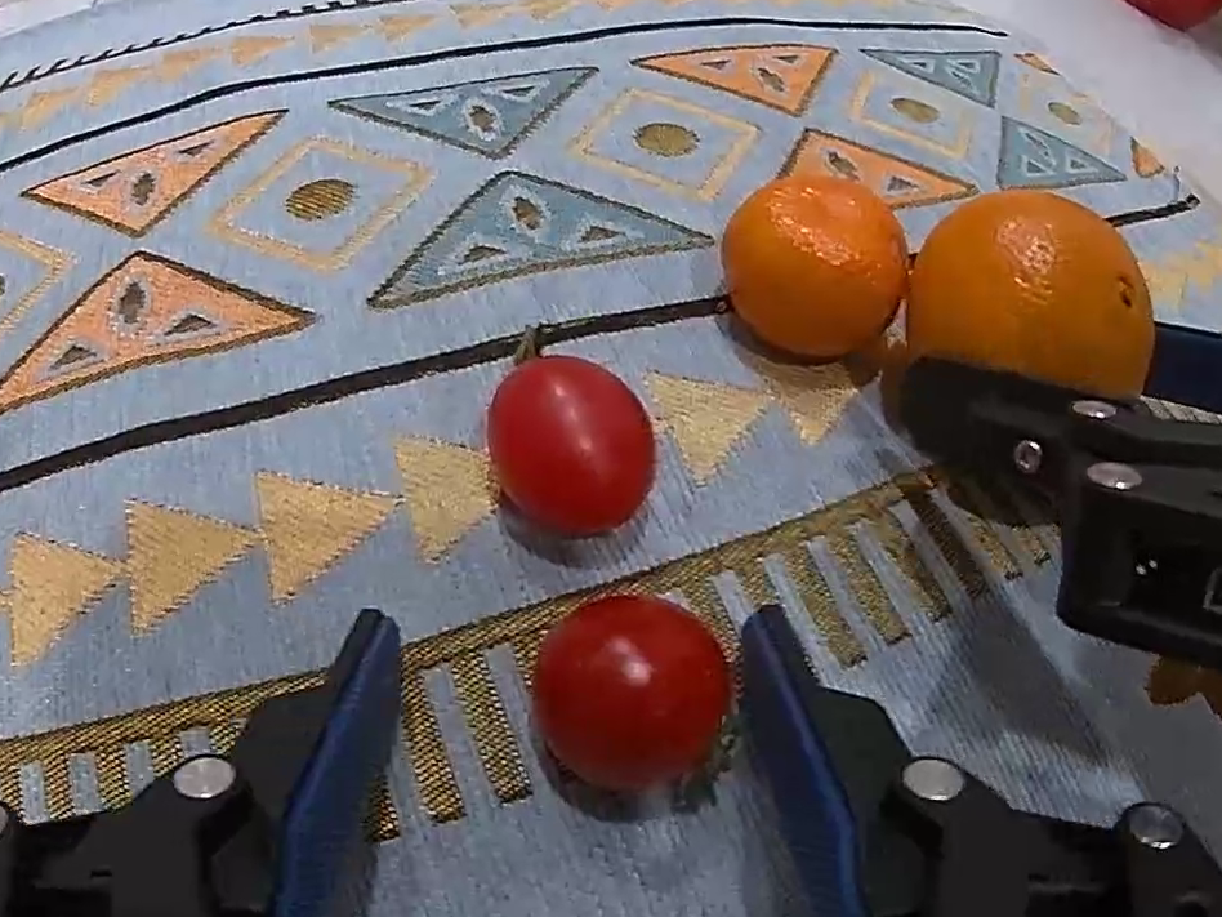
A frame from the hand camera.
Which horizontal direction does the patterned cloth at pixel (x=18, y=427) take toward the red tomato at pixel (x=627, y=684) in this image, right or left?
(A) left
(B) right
(B) right
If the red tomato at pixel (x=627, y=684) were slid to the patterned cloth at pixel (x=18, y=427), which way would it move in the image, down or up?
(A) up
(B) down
(A) up
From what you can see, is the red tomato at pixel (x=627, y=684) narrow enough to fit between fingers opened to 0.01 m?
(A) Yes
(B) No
(B) No
